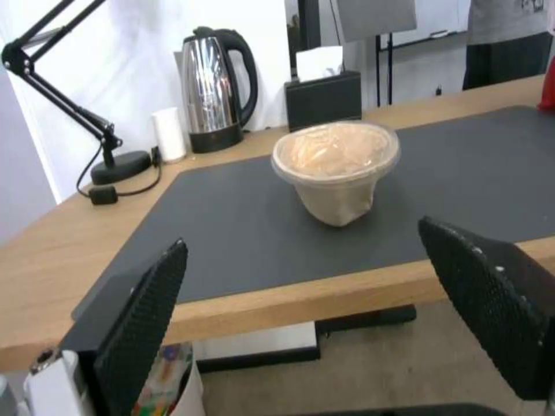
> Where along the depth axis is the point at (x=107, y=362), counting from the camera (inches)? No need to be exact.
roughly 3 in
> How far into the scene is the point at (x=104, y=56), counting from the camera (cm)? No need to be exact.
roughly 83 cm
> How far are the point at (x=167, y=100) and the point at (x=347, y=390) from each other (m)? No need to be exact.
roughly 1.04 m
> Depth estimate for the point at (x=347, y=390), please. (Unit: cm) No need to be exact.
roughly 112 cm
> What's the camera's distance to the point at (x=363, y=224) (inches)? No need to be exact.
roughly 13 in
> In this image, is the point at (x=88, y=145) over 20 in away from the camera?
yep
